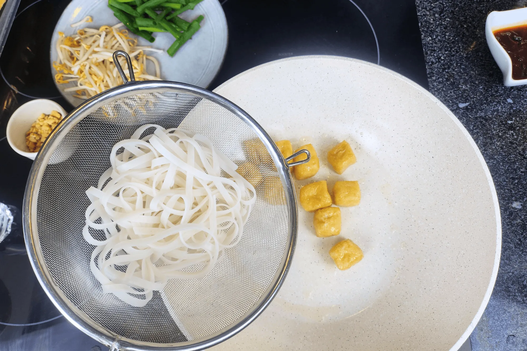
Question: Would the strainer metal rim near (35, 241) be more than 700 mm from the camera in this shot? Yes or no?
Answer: No.

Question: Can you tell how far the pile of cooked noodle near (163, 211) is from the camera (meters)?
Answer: 0.350 m.

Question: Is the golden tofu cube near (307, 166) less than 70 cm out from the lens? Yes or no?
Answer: Yes.

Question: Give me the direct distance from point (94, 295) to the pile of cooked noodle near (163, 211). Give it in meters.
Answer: 0.091 m.

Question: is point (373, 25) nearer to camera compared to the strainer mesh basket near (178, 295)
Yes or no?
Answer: No.

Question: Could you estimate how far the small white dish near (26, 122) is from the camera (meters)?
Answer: 0.395 m.

